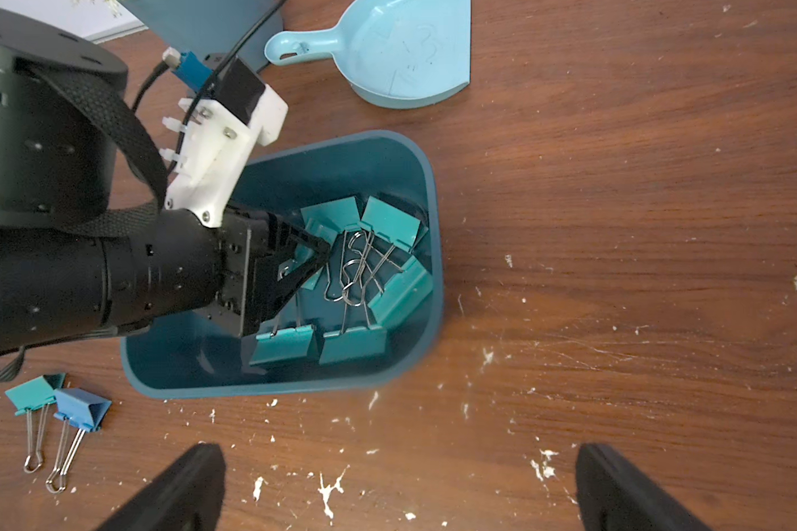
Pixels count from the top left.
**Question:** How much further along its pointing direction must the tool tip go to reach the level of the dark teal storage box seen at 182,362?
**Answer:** About 18.4 cm.

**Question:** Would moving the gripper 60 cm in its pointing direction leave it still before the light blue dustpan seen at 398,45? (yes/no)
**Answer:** No.

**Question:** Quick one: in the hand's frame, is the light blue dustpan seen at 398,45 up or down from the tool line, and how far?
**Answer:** 8.7 cm up.

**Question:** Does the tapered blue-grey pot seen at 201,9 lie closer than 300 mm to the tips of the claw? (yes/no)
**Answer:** No.

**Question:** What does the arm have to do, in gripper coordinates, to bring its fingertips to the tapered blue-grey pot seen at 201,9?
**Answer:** 16.8 cm to the left, 11.5 cm up, 34.9 cm forward.

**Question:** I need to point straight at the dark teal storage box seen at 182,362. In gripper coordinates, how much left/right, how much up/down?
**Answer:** 16.6 cm to the left, 13.6 cm down.

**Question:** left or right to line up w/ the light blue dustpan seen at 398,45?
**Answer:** Right.

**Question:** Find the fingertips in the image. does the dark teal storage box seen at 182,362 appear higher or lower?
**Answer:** Higher.

